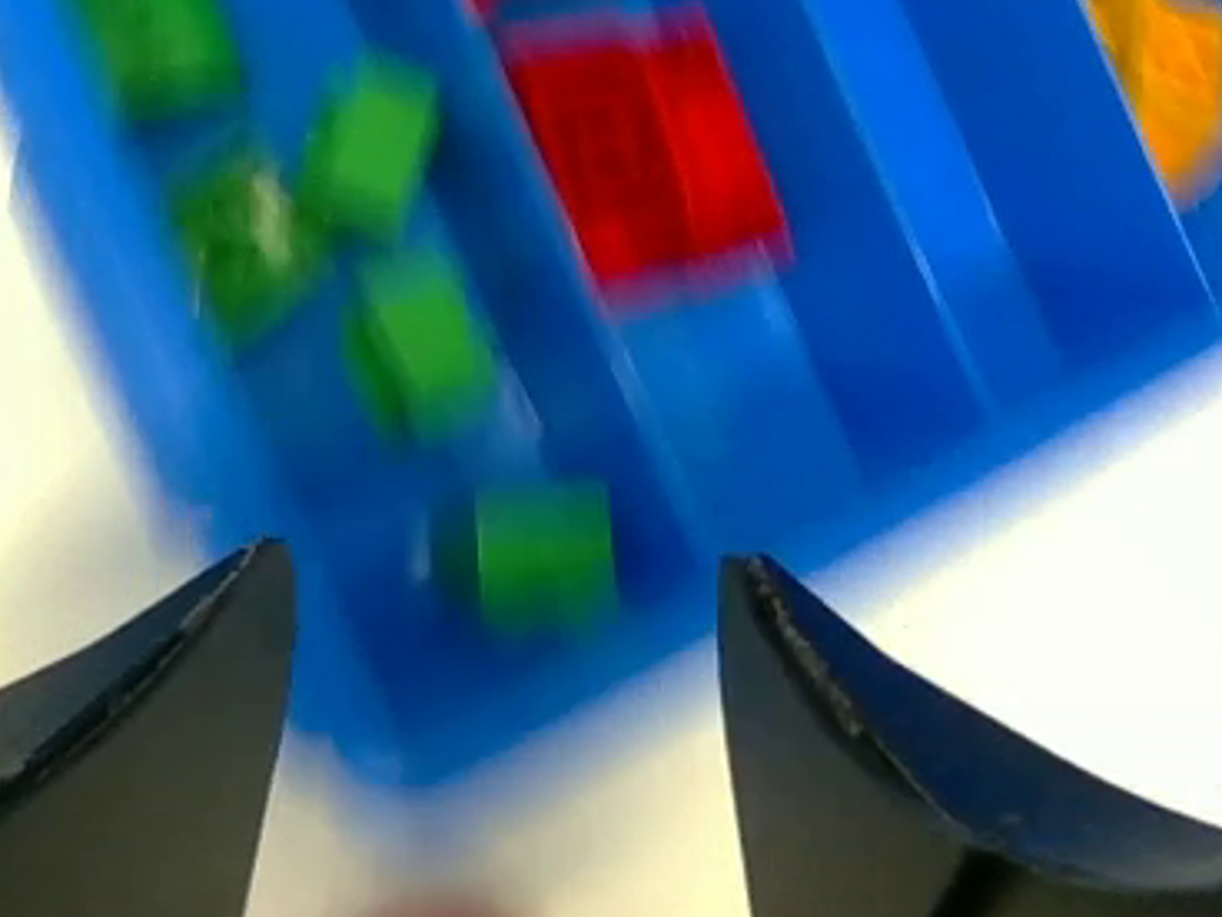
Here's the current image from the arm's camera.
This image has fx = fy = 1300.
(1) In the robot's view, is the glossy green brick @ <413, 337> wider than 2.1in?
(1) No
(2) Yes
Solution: 1
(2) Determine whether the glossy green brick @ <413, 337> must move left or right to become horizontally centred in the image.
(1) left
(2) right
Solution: 2
